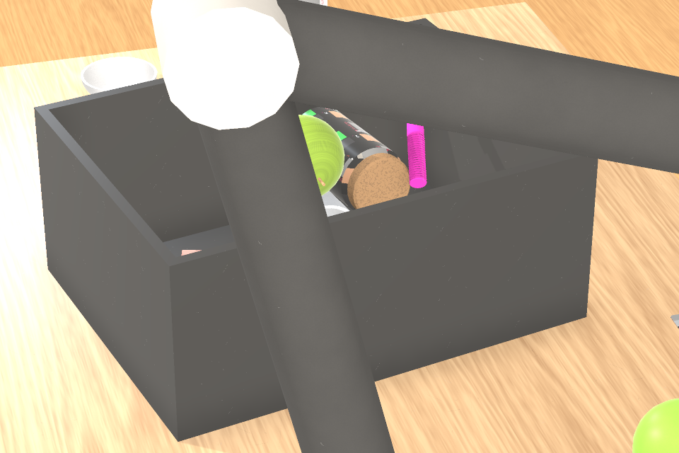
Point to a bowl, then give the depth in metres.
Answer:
(116, 73), 2.245 metres

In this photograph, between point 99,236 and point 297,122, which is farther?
point 99,236

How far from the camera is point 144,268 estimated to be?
1666 mm

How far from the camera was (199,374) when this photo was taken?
5.495 ft

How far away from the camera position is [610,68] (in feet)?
3.836

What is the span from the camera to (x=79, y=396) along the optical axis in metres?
1.753

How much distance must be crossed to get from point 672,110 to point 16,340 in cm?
82.6

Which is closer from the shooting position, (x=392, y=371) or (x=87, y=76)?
(x=392, y=371)

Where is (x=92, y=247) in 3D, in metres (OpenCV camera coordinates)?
(-0.213, 0.018, 1.782)

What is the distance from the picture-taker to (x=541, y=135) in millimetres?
1156

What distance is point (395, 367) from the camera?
69.86 inches

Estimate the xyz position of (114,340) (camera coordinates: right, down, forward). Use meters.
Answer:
(-0.194, 0.099, 1.788)

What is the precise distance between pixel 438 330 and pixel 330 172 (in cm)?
16.5

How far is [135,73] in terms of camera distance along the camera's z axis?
2.243 m

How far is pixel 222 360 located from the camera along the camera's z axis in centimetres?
168.0

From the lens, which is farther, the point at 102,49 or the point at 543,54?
the point at 102,49

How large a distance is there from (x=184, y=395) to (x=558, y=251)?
0.359 metres

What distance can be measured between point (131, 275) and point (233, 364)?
111 mm
